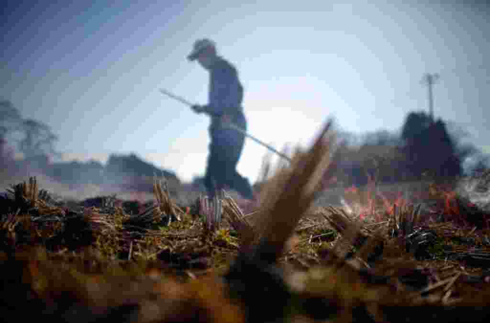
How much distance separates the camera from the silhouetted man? 3.15 metres
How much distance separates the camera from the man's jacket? 3.31 metres
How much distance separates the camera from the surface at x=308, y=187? 0.98 metres
